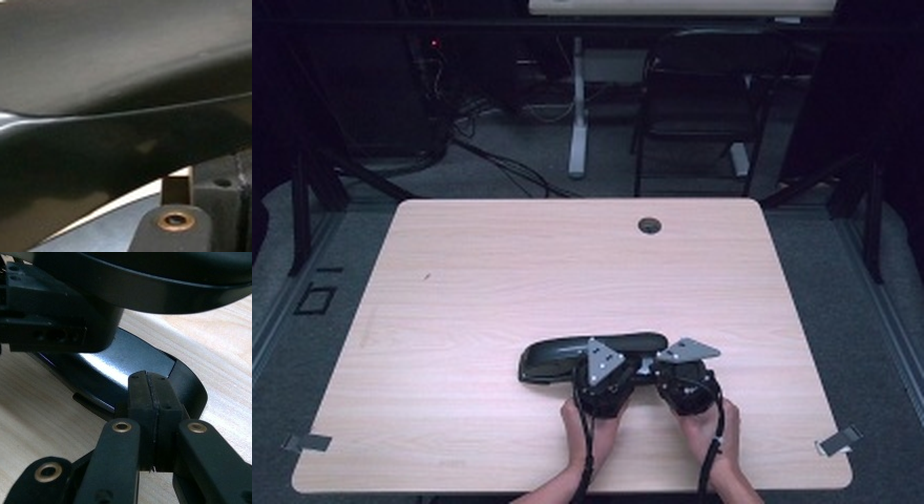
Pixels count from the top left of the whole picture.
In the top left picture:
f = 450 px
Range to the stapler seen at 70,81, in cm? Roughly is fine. 6 cm
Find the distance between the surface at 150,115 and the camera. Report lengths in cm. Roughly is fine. 6 cm
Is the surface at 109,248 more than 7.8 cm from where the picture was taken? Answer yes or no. Yes
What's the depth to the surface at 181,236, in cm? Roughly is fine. 7 cm
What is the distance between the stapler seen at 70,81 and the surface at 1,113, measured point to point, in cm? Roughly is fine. 1 cm
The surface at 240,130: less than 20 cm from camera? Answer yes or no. Yes
